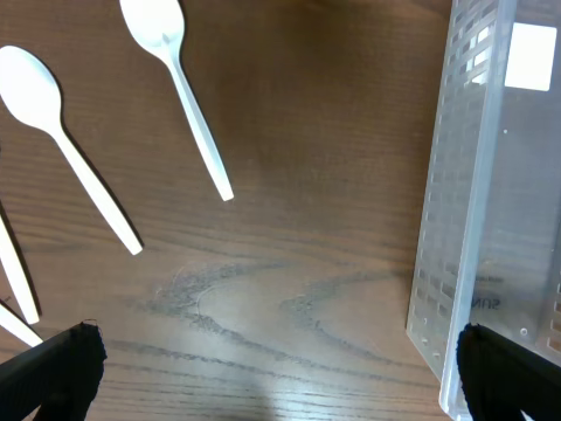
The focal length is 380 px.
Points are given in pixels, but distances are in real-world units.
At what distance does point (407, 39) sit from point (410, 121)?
0.058 meters

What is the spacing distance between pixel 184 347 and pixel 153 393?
0.042 metres

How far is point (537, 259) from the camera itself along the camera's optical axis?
0.282 meters

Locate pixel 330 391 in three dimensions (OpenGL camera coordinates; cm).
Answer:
(3.7, -13.6, -28.4)

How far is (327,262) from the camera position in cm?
27.7

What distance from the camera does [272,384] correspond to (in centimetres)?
28.2

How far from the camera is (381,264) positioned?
10.99 inches

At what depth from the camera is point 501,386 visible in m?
0.078

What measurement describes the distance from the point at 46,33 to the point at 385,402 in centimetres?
36.2

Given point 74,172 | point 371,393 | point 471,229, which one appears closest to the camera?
point 471,229

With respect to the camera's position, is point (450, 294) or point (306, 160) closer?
point (450, 294)

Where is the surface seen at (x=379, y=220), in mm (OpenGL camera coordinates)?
(72, -7, -277)

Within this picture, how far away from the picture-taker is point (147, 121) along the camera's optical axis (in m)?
0.265

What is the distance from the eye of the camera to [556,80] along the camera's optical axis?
273mm

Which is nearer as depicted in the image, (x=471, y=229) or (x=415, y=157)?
(x=471, y=229)

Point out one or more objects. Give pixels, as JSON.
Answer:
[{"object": "clear basket", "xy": [519, 211]}]

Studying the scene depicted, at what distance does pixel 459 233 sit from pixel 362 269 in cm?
8.8

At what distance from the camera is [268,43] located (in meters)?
0.265
